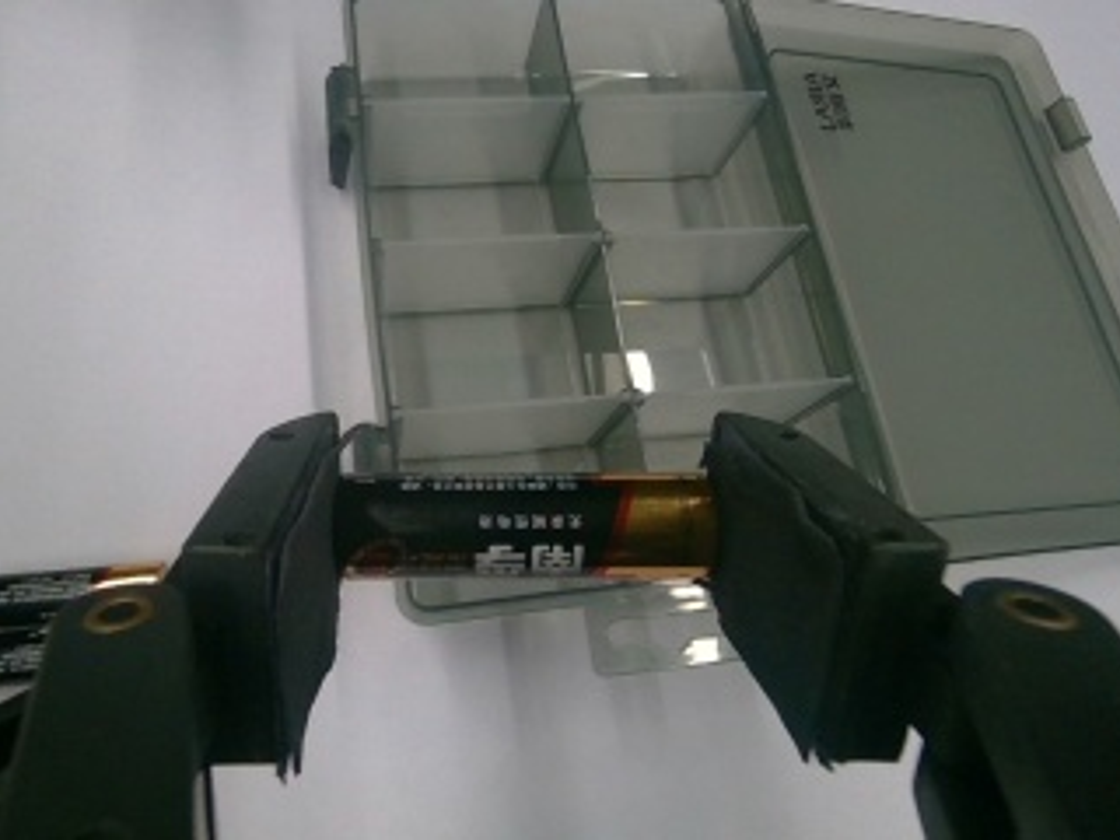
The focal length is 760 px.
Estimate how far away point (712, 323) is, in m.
0.255
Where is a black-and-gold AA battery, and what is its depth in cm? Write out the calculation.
Location: (614, 526)
Edges: (337, 526), (715, 526)
Apparent size = 715 - 337 = 378 px
True size ≈ 4.2 cm
Depth = focal length · true size / apparent size = 760 · 4.2 / 378 = 8.4 cm
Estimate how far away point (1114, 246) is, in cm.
28.2
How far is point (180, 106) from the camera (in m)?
0.264
